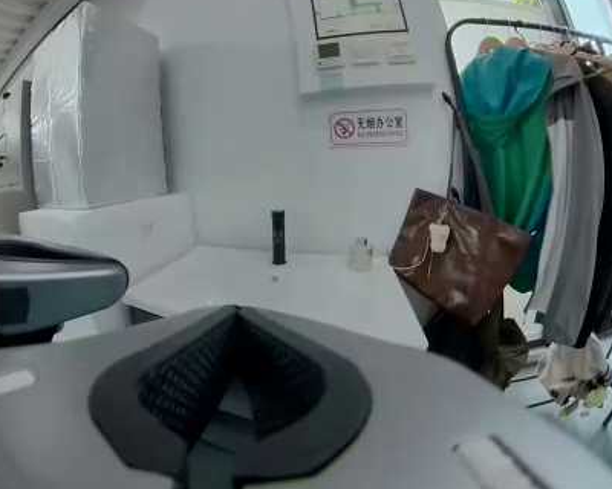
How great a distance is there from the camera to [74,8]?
51.6cm

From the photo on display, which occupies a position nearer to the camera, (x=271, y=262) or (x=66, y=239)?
(x=66, y=239)

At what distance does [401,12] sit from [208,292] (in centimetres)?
101.7

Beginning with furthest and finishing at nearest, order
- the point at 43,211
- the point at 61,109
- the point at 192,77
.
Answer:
the point at 192,77 > the point at 43,211 > the point at 61,109

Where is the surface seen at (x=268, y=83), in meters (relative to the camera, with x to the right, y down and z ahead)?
(-0.102, -0.546, 0.662)

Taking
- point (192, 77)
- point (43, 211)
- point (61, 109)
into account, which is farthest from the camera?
point (192, 77)

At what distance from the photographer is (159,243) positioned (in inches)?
26.75

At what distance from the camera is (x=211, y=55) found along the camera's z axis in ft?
2.078

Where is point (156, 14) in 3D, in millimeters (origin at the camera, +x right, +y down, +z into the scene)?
(-609, -1032, 566)

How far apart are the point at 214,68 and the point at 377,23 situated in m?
0.590

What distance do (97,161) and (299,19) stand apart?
796 millimetres

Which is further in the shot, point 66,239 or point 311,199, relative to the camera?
point 311,199

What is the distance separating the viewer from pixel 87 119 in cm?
38.1

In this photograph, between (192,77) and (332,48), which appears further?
(192,77)

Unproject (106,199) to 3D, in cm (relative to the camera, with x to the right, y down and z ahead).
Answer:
(-56.8, -11.0, 49.6)

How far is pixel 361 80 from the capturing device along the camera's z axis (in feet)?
1.976

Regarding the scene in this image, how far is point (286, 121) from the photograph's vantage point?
2.310ft

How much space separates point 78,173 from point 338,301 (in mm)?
768

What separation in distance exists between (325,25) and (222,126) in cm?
49.9

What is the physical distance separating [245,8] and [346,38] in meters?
0.414

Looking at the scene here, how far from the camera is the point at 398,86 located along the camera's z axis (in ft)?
2.002

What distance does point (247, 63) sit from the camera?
25.19 inches

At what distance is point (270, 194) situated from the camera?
2.583 ft
